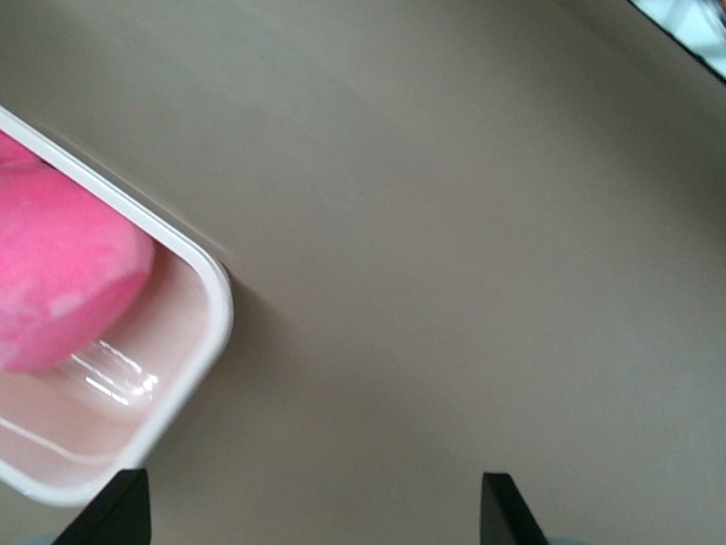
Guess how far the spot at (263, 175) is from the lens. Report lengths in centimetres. about 55.6 cm
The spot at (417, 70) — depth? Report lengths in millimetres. about 553 mm
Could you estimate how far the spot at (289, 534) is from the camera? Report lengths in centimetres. about 58.5 cm
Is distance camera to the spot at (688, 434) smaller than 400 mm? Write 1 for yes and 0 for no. 0
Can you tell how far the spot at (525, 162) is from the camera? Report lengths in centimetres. about 56.3 cm
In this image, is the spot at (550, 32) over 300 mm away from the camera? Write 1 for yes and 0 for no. 1
